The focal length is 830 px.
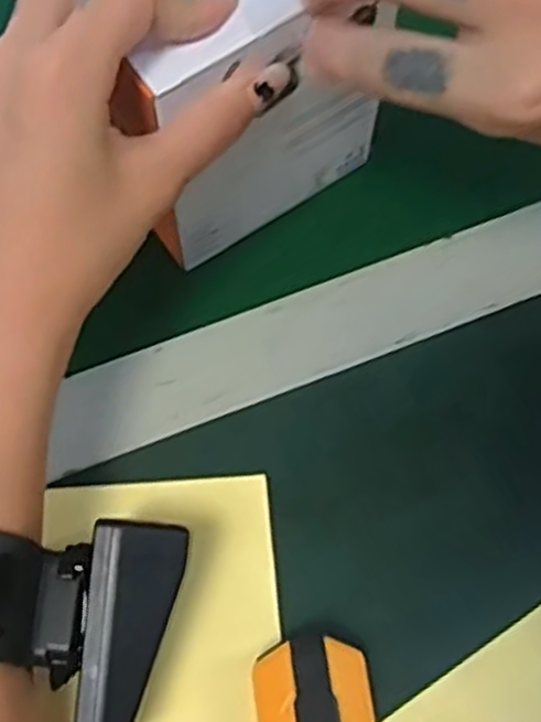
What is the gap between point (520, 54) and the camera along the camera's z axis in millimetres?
224

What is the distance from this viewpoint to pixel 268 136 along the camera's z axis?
32.5 cm

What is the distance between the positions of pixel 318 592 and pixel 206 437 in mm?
72

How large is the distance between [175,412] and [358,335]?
3.22 inches

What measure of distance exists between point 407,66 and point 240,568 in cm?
17.1

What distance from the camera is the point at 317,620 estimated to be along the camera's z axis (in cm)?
29.0

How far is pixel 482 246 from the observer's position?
14.37 inches

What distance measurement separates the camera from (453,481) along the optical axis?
12.68 inches

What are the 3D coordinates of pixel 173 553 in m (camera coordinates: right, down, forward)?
(-0.031, 0.061, 0.254)

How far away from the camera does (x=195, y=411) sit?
1.052 ft

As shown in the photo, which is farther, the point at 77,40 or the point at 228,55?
the point at 228,55

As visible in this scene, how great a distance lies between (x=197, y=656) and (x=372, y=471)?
97 millimetres

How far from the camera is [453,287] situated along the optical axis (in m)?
0.35

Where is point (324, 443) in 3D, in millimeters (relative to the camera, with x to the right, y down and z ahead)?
(20, 33, 323)

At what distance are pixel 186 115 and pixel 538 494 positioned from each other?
0.19 metres

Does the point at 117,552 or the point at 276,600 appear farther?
the point at 276,600

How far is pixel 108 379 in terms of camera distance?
330mm

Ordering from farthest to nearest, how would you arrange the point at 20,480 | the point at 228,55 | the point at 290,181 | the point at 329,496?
the point at 290,181 > the point at 329,496 > the point at 228,55 > the point at 20,480

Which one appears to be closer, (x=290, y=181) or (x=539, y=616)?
(x=539, y=616)

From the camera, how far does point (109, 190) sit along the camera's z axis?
0.845 ft

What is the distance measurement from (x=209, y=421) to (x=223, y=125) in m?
0.11

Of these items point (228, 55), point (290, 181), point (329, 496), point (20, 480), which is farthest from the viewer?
point (290, 181)

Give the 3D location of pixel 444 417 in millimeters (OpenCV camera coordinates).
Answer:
(68, 23, 333)
